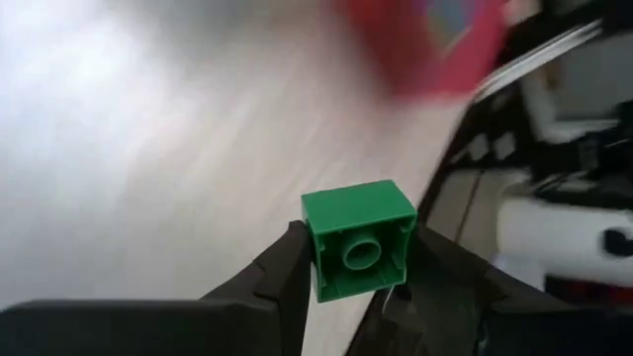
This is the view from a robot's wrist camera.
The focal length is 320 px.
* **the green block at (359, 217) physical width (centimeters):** 3
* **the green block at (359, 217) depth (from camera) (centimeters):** 9
